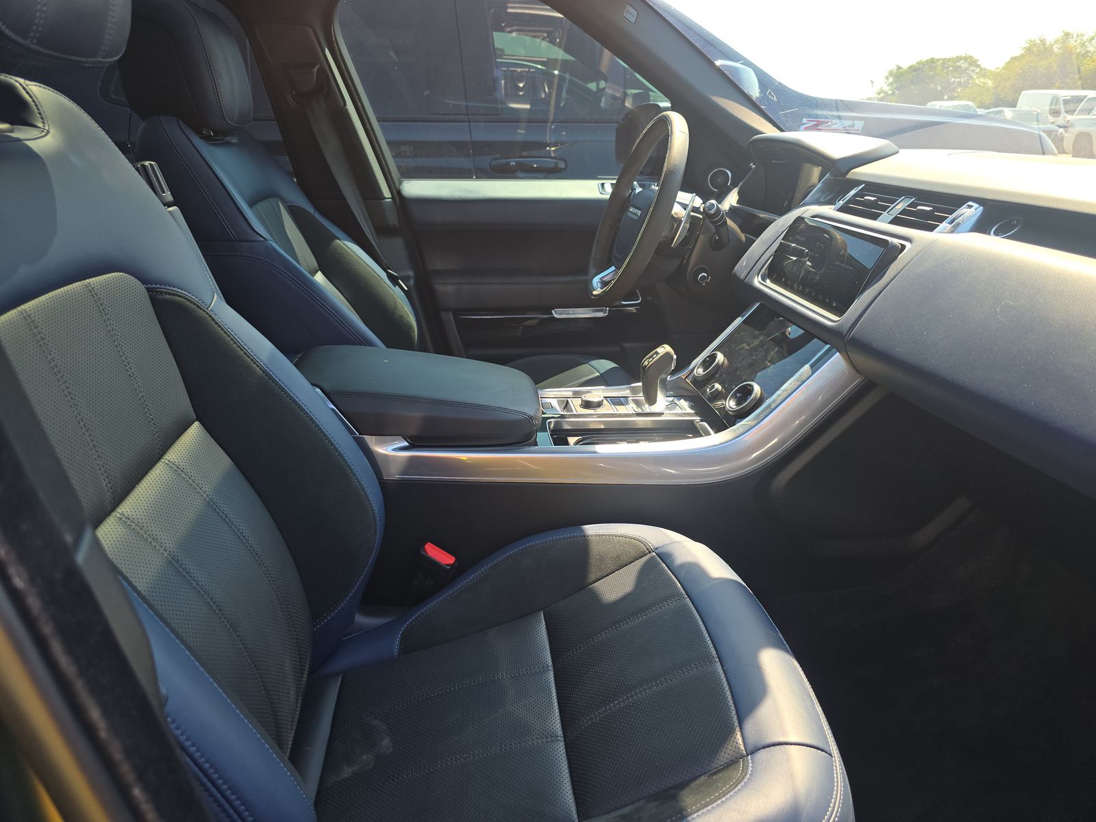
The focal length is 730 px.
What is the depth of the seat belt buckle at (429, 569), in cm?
104.9
